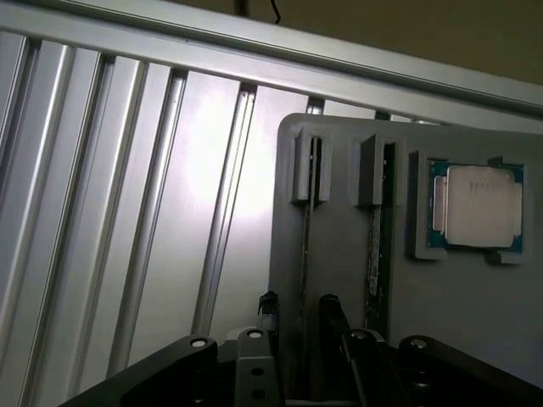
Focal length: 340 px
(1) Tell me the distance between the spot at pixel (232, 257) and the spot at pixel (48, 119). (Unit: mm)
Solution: 125 mm
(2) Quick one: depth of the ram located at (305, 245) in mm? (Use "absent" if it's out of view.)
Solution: 173 mm
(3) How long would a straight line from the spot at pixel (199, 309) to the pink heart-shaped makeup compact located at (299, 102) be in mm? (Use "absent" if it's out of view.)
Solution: absent
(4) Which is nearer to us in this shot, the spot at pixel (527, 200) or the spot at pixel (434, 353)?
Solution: The spot at pixel (434, 353)
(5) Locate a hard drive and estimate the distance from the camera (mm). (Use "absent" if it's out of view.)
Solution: absent
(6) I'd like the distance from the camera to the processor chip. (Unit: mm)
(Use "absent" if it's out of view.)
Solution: 171 mm
